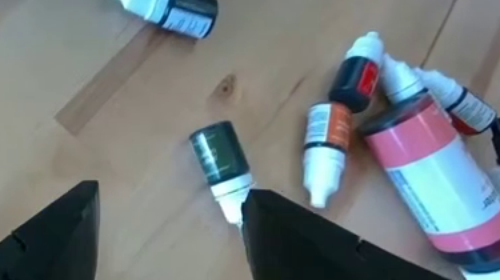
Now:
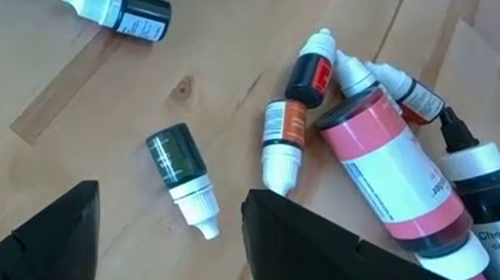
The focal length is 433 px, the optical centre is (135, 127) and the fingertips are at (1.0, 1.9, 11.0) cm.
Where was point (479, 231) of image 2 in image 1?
out of view
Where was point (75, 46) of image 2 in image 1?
[120, 39]
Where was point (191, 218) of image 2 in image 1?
[231, 216]
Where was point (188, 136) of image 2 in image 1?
[232, 134]
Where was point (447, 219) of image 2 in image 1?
[497, 234]
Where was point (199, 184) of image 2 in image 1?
[241, 182]
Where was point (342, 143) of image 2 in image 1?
[386, 149]
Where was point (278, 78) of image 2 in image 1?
[322, 79]
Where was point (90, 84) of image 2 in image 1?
[133, 78]
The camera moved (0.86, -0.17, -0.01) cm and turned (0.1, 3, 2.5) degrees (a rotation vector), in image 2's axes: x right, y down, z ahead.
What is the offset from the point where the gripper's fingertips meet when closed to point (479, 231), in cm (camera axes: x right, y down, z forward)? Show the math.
In image 1: out of view, so can't triangulate
Estimated depth ≈ 22.0 cm
Right of the camera ≈ 17.7 cm
Down from the camera ≈ 5.4 cm
From the fingertips = (right, down, depth) - fingertips = (17.7, 5.4, 22.0) - (1.0, 1.9, 11.0) = (16.7, 3.5, 11.0) cm
Between the fingers? no
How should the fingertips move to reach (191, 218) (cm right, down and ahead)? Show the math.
In image 1: (231, 216)
Lens distortion: small
Without the rotation = (231, 216) rotated by (-0.1, -3, -2.5) degrees = (211, 212)
Shift in x = 211 - 191 = 20 px
Pixels from centre = 211 - 135 = 76 px
Depth = (focal length × move right - pixels from centre × move ahead) / shift = (433 × 0.86 - 76 × (-0.01)) / 20 = (372.38 - (-0.76)) / 20 = 373.14 / 20 = 18.7 cm
Right of the camera = (x - centre x) × depth / focal length = (191 - 135) × 18.7 / 433 = 2.4 cm
Down from the camera = (y - centre y) × depth / focal length = (218 - 127) × 18.7 / 433 = 3.9 cm
From the fingertips = (right, down, depth) - fingertips = (2.4, 3.9, 18.7) - (1.0, 1.9, 11.0) = (1.4, 2.0, 7.7) cm
Between the fingers? no
